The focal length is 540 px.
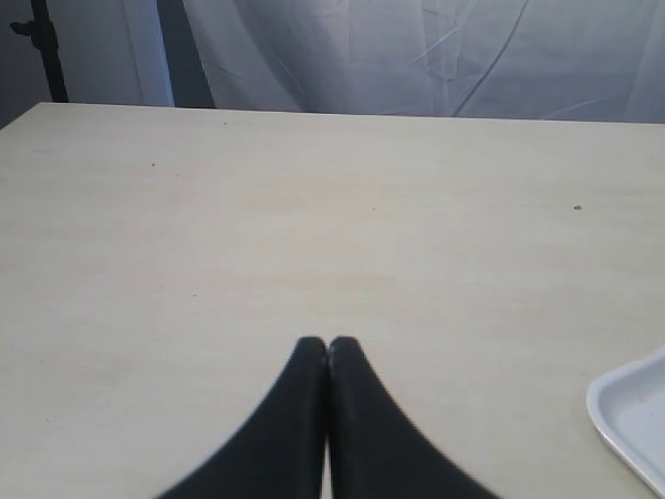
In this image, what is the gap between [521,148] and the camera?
60.2 cm

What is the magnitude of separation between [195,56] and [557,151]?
656 mm

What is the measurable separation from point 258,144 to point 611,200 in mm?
363

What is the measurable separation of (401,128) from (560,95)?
0.908 feet

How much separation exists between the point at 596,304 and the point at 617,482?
0.14 meters

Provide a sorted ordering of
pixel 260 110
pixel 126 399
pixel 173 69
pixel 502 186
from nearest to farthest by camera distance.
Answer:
pixel 126 399 < pixel 502 186 < pixel 260 110 < pixel 173 69

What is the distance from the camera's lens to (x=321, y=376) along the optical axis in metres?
0.10

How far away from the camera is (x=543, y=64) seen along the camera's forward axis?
2.451ft

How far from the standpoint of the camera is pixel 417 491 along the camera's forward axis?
0.215 ft

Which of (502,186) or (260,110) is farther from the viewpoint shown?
(260,110)

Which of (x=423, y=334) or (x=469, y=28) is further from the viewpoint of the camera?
(x=469, y=28)

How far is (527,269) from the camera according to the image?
0.42 metres

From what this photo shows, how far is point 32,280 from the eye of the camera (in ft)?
1.35

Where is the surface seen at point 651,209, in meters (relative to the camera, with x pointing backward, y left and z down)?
(-0.497, -0.286, -0.036)

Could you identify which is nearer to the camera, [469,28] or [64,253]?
[64,253]

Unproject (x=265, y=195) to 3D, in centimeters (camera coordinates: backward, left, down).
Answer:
(-51.7, 6.5, -5.2)

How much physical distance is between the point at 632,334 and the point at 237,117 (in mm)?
491

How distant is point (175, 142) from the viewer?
613 mm

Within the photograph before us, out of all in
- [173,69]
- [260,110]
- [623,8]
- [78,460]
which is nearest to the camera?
[78,460]

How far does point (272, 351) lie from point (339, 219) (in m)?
0.16

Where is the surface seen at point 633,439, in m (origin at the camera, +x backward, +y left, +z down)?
(-0.302, -0.162, 0.102)

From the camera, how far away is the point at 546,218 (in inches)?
19.06

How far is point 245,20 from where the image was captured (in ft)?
2.77
